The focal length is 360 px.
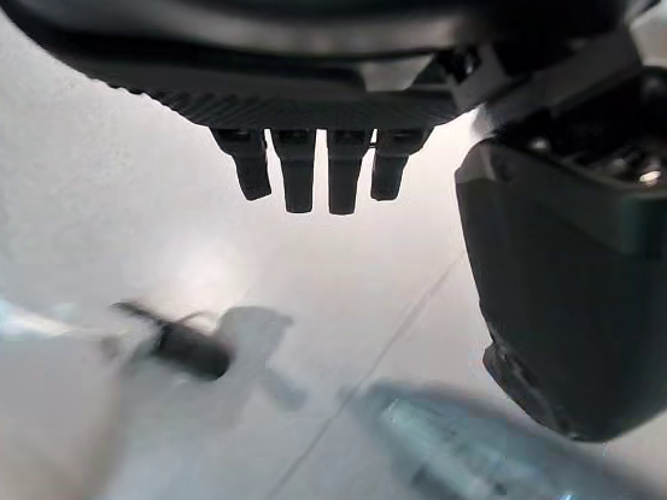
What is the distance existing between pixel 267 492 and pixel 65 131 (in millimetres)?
633

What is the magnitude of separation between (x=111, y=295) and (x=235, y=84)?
0.568m

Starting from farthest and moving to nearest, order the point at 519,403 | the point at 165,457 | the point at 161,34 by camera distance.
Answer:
the point at 165,457
the point at 519,403
the point at 161,34

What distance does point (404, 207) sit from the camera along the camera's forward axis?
0.661 meters

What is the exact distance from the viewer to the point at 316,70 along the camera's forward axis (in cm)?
6.2

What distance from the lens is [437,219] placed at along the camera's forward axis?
2.200ft

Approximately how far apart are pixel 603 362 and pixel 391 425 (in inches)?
22.19

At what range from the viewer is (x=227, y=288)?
566 millimetres

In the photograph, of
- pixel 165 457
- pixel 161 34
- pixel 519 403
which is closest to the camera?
pixel 161 34

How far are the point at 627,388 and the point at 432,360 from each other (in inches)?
22.46

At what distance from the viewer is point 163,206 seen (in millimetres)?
578

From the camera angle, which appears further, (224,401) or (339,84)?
(224,401)

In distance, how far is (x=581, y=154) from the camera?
58 mm

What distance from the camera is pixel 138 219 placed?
0.566m

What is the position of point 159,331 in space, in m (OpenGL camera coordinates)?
(-0.250, -0.118, -0.519)

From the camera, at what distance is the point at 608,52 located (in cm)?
5.3

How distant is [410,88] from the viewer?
0.069 meters

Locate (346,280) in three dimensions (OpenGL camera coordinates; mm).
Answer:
(22, -50, -607)

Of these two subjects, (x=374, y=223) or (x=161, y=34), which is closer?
(x=161, y=34)

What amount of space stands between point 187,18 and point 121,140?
25.47 inches

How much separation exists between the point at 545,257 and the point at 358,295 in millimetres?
545

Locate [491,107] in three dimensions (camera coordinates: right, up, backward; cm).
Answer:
(2.9, 2.6, -6.7)

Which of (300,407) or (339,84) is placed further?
(300,407)
